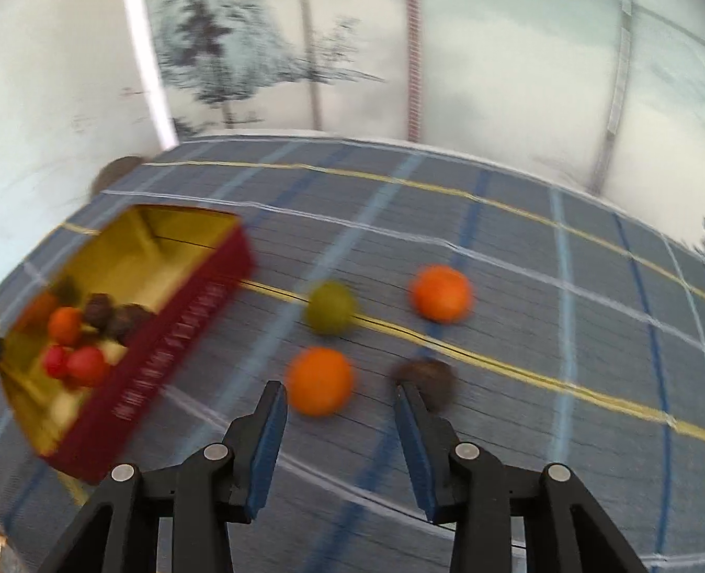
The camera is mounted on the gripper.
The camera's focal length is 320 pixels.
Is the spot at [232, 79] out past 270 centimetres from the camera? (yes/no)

no

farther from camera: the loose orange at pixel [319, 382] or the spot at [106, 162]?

the spot at [106, 162]

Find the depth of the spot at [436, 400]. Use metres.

0.156 metres

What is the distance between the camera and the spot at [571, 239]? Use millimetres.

292 millimetres

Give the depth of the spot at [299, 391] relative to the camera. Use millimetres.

163 millimetres

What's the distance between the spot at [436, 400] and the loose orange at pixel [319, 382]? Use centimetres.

6.2 centimetres

